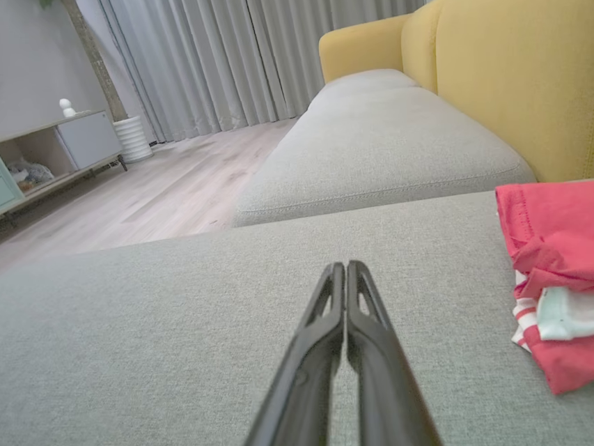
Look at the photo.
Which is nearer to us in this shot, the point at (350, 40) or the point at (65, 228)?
The point at (65, 228) is in front.
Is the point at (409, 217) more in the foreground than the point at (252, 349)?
no
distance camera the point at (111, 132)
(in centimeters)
I'd say 289.9 centimetres.
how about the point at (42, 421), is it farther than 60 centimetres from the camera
no
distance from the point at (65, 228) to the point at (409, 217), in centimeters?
Around 212.4 centimetres.
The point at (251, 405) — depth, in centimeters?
It's roughly 19.7 centimetres from the lens.
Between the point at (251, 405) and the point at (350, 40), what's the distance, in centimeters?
That's roughly 279.0 centimetres.
